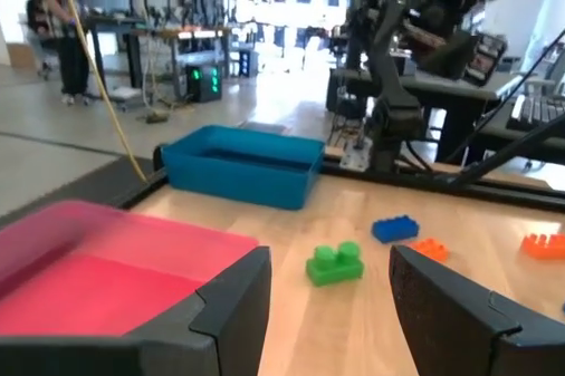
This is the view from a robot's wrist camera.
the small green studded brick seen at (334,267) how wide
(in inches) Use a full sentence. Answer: The width across the small green studded brick seen at (334,267) works out to 1.7 in.
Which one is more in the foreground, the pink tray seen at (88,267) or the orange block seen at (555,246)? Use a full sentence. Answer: Of the two, the pink tray seen at (88,267) and the orange block seen at (555,246), the one nearest the camera is the pink tray.
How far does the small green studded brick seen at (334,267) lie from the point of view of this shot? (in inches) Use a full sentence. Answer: The estimated depth of the small green studded brick seen at (334,267) from the camera is 16.7 in.
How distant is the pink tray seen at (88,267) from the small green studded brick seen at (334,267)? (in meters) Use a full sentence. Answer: The actual distance between the small green studded brick seen at (334,267) and the pink tray seen at (88,267) is close to 0.289 m.
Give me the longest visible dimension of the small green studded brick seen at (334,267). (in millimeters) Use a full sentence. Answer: Measured along its longest side, the small green studded brick seen at (334,267) is about 63 mm.
